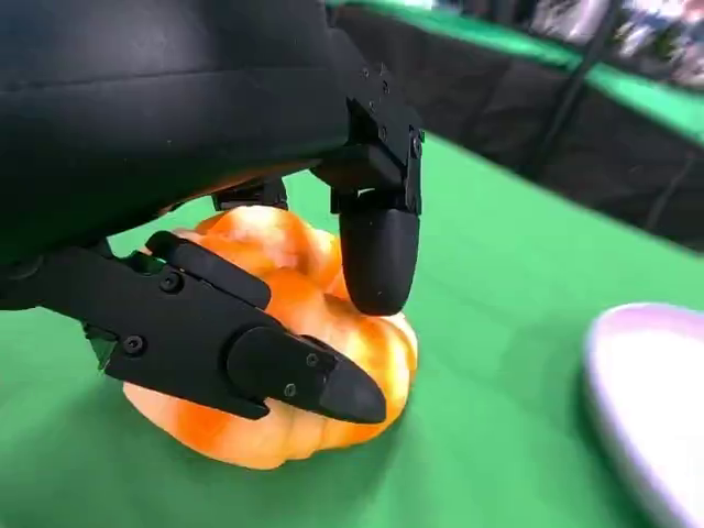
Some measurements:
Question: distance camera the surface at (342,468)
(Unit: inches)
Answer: 6.0 in or so.

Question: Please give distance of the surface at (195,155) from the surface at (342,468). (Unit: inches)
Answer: The distance is about 5.0 in.

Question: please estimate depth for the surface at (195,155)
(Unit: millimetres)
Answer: Approximately 64 mm.

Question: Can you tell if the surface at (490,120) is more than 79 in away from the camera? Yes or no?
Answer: No

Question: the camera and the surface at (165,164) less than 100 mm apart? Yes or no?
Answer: Yes

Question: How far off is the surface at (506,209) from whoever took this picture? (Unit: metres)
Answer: Its depth is about 0.402 m.

